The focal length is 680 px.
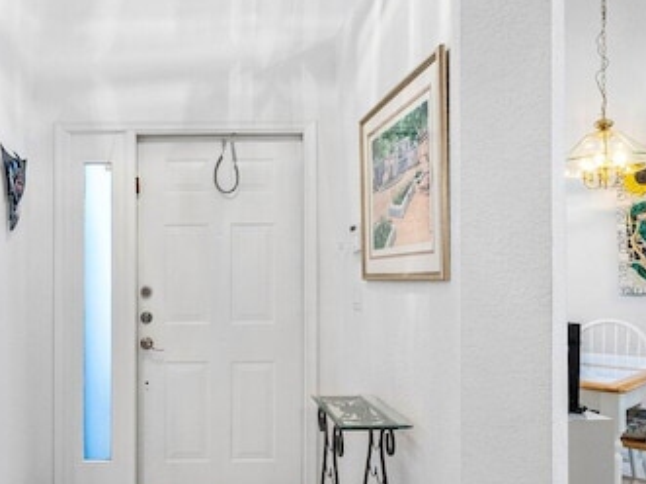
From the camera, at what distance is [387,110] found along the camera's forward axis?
2.77 m

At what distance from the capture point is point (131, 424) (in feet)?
11.5

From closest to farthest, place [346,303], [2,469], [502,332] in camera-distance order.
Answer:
1. [502,332]
2. [2,469]
3. [346,303]

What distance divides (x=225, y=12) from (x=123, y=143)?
0.89 metres

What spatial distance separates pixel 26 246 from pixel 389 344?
6.41 ft

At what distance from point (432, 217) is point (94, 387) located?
225cm

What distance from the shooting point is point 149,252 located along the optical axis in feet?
12.0

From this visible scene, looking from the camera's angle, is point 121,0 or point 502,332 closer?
point 502,332

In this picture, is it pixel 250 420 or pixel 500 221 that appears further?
pixel 250 420

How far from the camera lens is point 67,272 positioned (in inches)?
139

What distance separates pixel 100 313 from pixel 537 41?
8.49ft

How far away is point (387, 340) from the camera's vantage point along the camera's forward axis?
2.78 m

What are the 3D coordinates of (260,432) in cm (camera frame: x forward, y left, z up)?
(368, 35, -106)

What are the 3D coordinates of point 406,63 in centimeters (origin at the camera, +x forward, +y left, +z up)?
(259, -29, 64)

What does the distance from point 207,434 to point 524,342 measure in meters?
2.24

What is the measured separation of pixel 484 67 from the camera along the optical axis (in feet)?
6.62

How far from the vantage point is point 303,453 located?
3.67 m

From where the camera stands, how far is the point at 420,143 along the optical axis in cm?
239

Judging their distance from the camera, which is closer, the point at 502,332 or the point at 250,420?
the point at 502,332

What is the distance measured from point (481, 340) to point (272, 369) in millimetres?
1935

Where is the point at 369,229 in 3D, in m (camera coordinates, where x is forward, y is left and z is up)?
(3.03, -0.19, 0.05)

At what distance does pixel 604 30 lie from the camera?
5.16m

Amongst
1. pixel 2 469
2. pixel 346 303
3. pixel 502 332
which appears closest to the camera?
pixel 502 332
